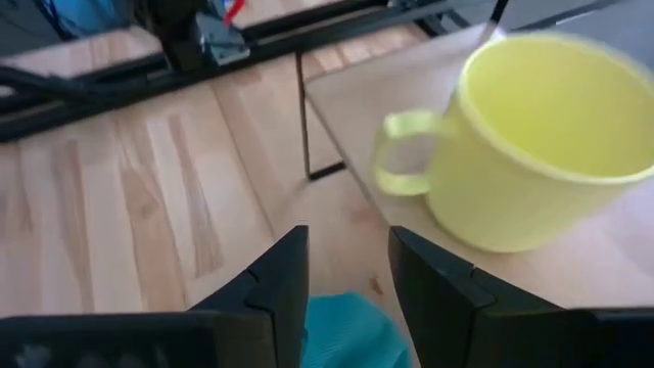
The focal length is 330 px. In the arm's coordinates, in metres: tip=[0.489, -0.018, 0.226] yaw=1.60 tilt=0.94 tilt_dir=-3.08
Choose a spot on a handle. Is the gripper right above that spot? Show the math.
Handle: pixel (412, 123)
Spot straight below the gripper: (348, 330)
Gap right in the picture: about 0.031 m
Gap up in the picture: about 0.067 m
Picture right, in the arm's axes = (cos(yaw), sin(yaw)) = (cos(1.60), sin(1.60)) = (-0.029, 1.000)
Picture up, in the arm's axes = (-sin(yaw), cos(yaw)) = (-1.000, -0.029)
Move = gap right * picture right + gap up * picture up = 0.031 * (-0.029, 1.000) + 0.067 * (-1.000, -0.029) = (-0.068, 0.029) m
Goal = tip + move = (0.489, -0.018) + (-0.068, 0.029) = (0.421, 0.011) m
Distance to move = sqrt((-0.068)^2 + 0.029^2) = 0.074 m
Lined up (within 0.02 m)? 0.074 >= 0.02, so no
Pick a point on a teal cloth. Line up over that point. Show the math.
Teal cloth: pixel (353, 337)
Spot straight below the gripper: (348, 330)
Gap right in the picture: about 0.004 m
Gap up in the picture: about -0.004 m
Picture right, in the arm's axes = (cos(yaw), sin(yaw)) = (cos(1.60), sin(1.60)) = (-0.029, 1.000)
Picture up, in the arm's axes = (-sin(yaw), cos(yaw)) = (-1.000, -0.029)
Move = gap right * picture right + gap up * picture up = 0.004 * (-0.029, 1.000) + (-0.004) * (-1.000, -0.029) = (0.004, 0.004) m
Goal = tip + move = (0.489, -0.018) + (0.004, 0.004) = (0.493, -0.014) m
Distance to move = sqrt(0.004^2 + 0.004^2) = 0.006 m
Lined up already (within 0.02 m)? 0.006 < 0.02, so yes
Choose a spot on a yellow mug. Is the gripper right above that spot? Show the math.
Yellow mug: pixel (544, 128)
Spot straight below the gripper: (348, 330)
Gap right in the picture: about 0.108 m
Gap up in the picture: about 0.081 m
Picture right, in the arm's axes = (cos(yaw), sin(yaw)) = (cos(1.60), sin(1.60)) = (-0.029, 1.000)
Picture up, in the arm's axes = (-sin(yaw), cos(yaw)) = (-1.000, -0.029)
Move = gap right * picture right + gap up * picture up = 0.108 * (-0.029, 1.000) + 0.081 * (-1.000, -0.029) = (-0.084, 0.106) m
Goal = tip + move = (0.489, -0.018) + (-0.084, 0.106) = (0.405, 0.088) m
Distance to move = sqrt((-0.084)^2 + 0.106^2) = 0.135 m
Lined up (within 0.02 m)? 0.135 >= 0.02, so no
